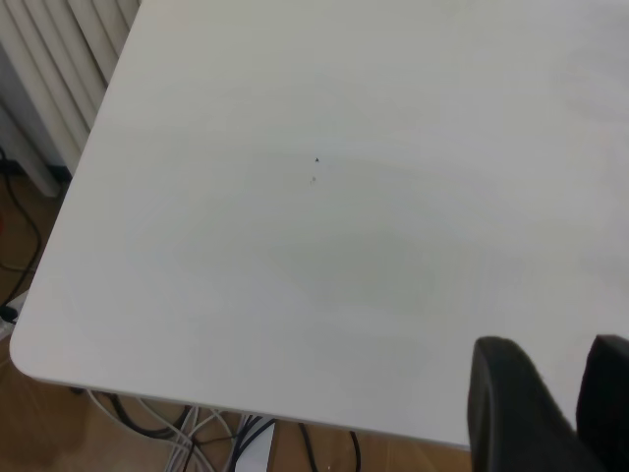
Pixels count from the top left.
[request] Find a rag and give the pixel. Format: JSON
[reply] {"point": null}
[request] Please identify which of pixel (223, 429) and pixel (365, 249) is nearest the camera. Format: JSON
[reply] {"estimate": "pixel (365, 249)"}
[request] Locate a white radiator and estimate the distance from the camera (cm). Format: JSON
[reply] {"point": [49, 89], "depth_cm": 93}
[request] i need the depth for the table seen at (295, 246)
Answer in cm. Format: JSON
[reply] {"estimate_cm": 53}
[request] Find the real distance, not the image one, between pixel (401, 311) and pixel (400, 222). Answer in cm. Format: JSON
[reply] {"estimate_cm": 8}
